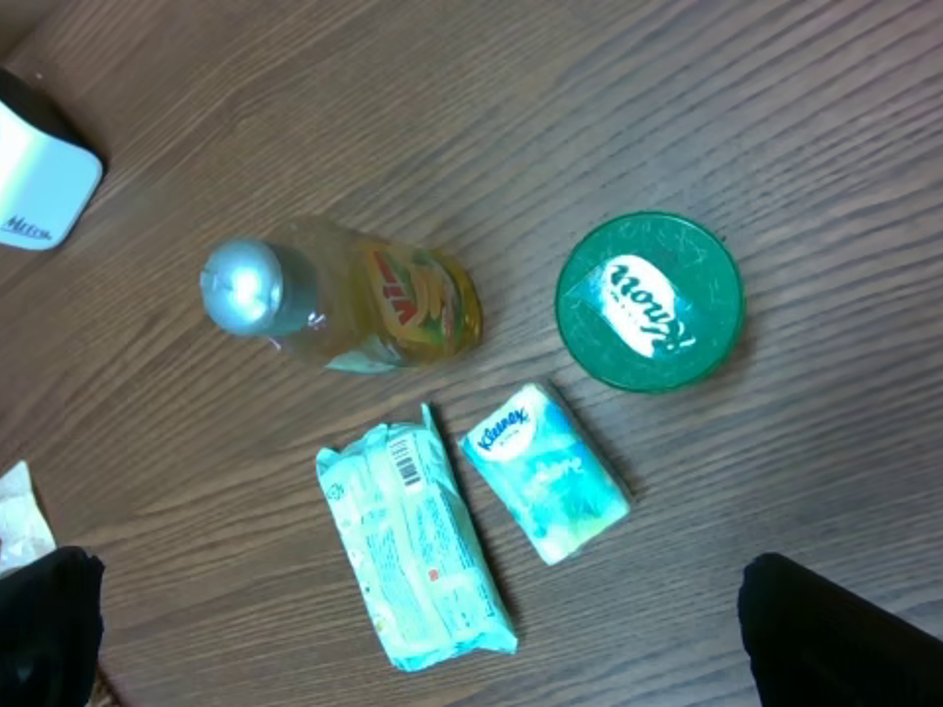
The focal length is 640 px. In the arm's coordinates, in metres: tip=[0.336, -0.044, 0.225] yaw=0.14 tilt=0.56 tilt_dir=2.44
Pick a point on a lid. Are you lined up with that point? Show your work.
Lid: pixel (649, 287)
Spot straight below the gripper: (623, 417)
Gap right in the picture ≈ 0.018 m
Gap up in the picture ≈ 0.055 m
Picture right, in the arm's axes = (cos(yaw), sin(yaw)) = (cos(0.14), sin(0.14)) = (0.990, 0.140)
Picture up, in the arm's axes = (-sin(yaw), cos(yaw)) = (-0.140, 0.990)
Move = gap right × picture right + gap up × picture up = 0.018 × (0.990, 0.140) + 0.055 × (-0.140, 0.990) = (0.010, 0.057) m
Goal = tip + move = (0.336, -0.044) + (0.010, 0.057) = (0.346, 0.013) m
Distance to move = √(0.010² + 0.057²) = 0.058 m
Lined up (within 0.02 m)? 0.058 ≥ 0.02, so no
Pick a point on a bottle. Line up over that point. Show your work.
Bottle: pixel (360, 303)
Spot straight below the gripper: (623, 417)
Gap right in the picture ≈ -0.079 m
Gap up in the picture ≈ 0.049 m
Picture right, in the arm's axes = (cos(yaw), sin(yaw)) = (cos(0.14), sin(0.14)) = (0.990, 0.140)
Picture up, in the arm's axes = (-sin(yaw), cos(yaw)) = (-0.140, 0.990)
Move = gap right × picture right + gap up × picture up = -0.079 × (0.990, 0.140) + 0.049 × (-0.140, 0.990) = (-0.085, 0.037) m
Goal = tip + move = (0.336, -0.044) + (-0.085, 0.037) = (0.251, -0.007) m
Distance to move = √((-0.085)² + 0.037²) = 0.093 m
Lined up before moving (within 0.02 m)? 0.093 ≥ 0.02, so no
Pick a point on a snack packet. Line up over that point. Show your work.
Snack packet: pixel (388, 482)
Spot straight below the gripper: (623, 417)
Gap right in the picture ≈ -0.117 m
Gap up in the picture ≈ -0.039 m
Picture right, in the arm's axes = (cos(yaw), sin(yaw)) = (cos(0.14), sin(0.14)) = (0.990, 0.140)
Picture up, in the arm's axes = (-sin(yaw), cos(yaw)) = (-0.140, 0.990)
Move = gap right × picture right + gap up × picture up = -0.117 × (0.990, 0.140) + (-0.039) × (-0.140, 0.990) = (-0.110, -0.055) m
Goal = tip + move = (0.336, -0.044) + (-0.110, -0.055) = (0.226, -0.099) m
Distance to move = √((-0.110)² + (-0.055)²) = 0.123 m
Lined up before moving (within 0.02 m)? 0.123 ≥ 0.02, so no
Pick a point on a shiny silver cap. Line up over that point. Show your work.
Shiny silver cap: pixel (256, 275)
Spot straight below the gripper: (623, 417)
Gap right in the picture ≈ -0.091 m
Gap up in the picture ≈ 0.055 m
Picture right, in the arm's axes = (cos(yaw), sin(yaw)) = (cos(0.14), sin(0.14)) = (0.990, 0.140)
Picture up, in the arm's axes = (-sin(yaw), cos(yaw)) = (-0.140, 0.990)
Move = gap right × picture right + gap up × picture up = -0.091 × (0.990, 0.140) + 0.055 × (-0.140, 0.990) = (-0.098, 0.042) m
Goal = tip + move = (0.336, -0.044) + (-0.098, 0.042) = (0.238, -0.002) m
Distance to move = √((-0.098)² + 0.042²) = 0.107 m
Lined up before moving (within 0.02 m)? 0.107 ≥ 0.02, so no
